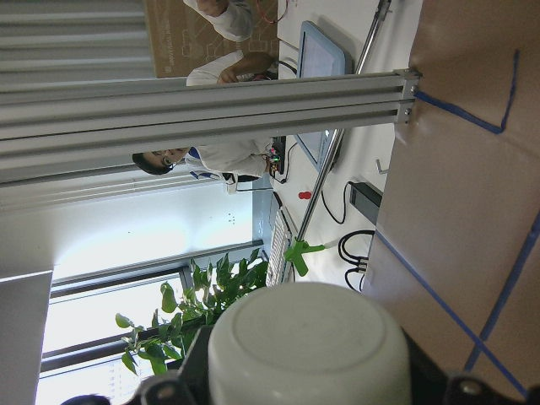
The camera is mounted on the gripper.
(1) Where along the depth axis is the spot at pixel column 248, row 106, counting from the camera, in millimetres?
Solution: Its depth is about 470 millimetres.
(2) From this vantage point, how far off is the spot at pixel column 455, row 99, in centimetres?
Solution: Depth: 47.2 centimetres.
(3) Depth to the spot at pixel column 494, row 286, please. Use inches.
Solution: Approximately 17.9 inches.
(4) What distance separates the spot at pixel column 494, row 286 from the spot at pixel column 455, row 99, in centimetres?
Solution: 22.6 centimetres or so.
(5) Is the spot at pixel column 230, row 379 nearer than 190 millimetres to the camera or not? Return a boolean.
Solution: True
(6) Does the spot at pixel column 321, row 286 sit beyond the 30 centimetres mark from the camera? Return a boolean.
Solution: False
